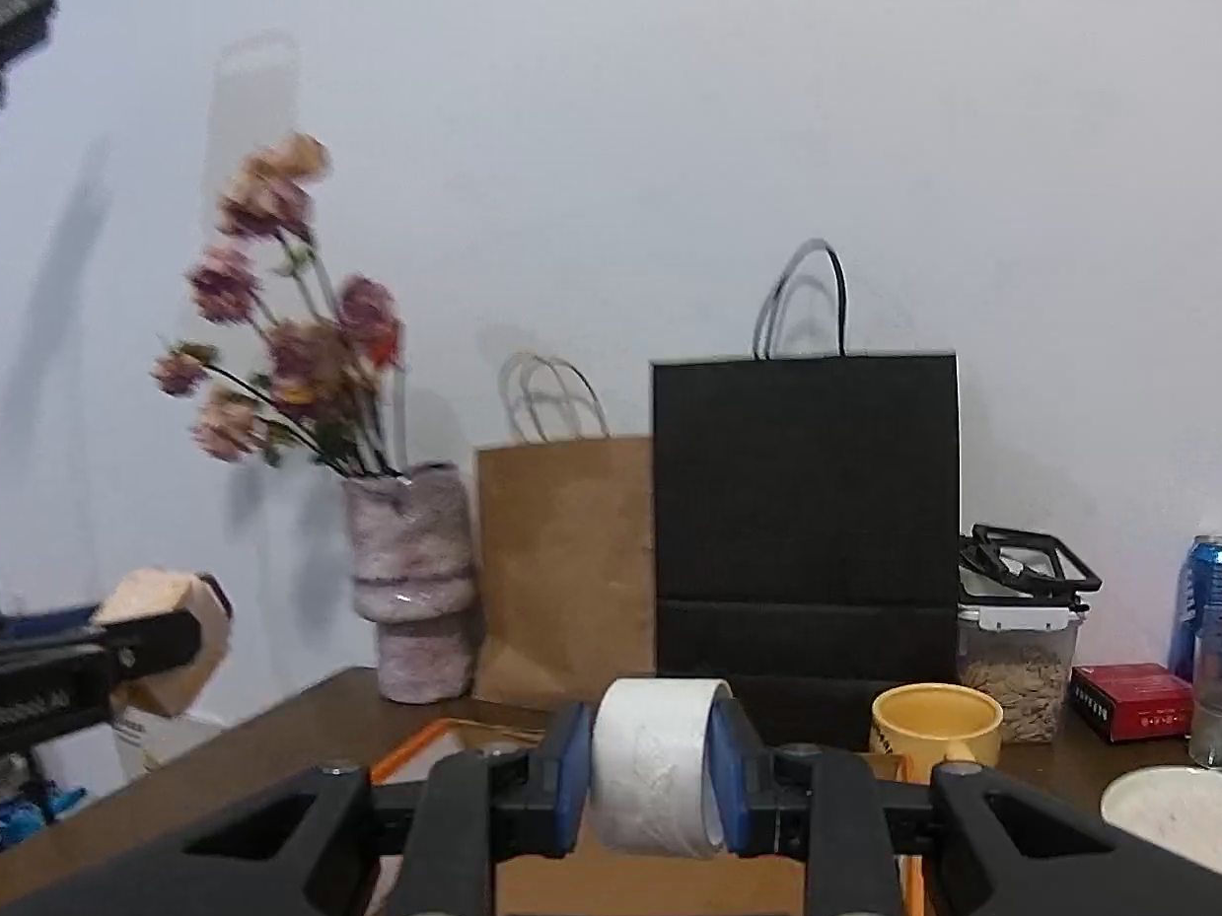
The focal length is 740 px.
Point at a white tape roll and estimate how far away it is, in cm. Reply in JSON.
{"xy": [650, 797], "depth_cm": 12.1}
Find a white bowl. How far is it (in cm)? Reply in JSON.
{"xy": [1220, 823], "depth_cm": 30.7}
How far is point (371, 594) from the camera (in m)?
0.708
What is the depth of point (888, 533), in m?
0.557
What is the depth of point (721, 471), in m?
0.596
